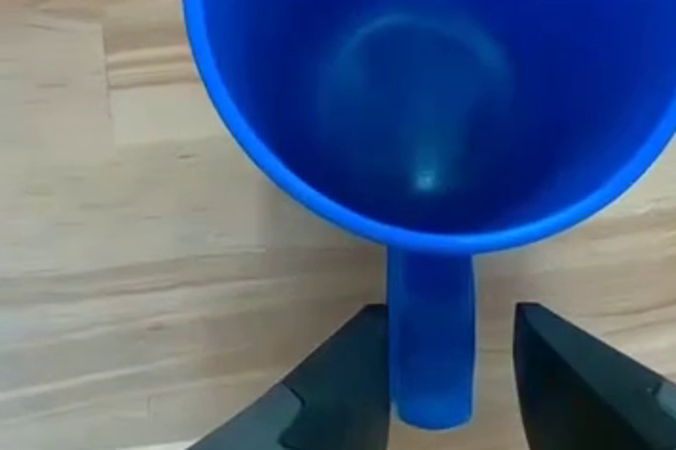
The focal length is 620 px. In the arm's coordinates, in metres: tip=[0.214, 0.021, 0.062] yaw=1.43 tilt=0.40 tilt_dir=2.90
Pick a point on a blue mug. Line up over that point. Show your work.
Blue mug: at (445, 61)
Spot straight below the gripper: (454, 323)
Gap right in the picture ≈ 0.003 m
Gap up in the picture ≈ 0.068 m
Picture right, in the arm's axes = (cos(yaw), sin(yaw)) = (cos(1.43), sin(1.43)) = (0.140, 0.990)
Picture up, in the arm's axes = (-sin(yaw), cos(yaw)) = (-0.990, 0.140)
Move = gap right × picture right + gap up × picture up = 0.003 × (0.140, 0.990) + 0.068 × (-0.990, 0.140) = (-0.067, 0.012) m
New position = tip + move = (0.214, 0.021) + (-0.067, 0.012) = (0.147, 0.033) m
Length of the move = √((-0.067)² + 0.012²) = 0.068 m
Lined up to begin with (within 0.02 m)? 0.068 ≥ 0.02, so no
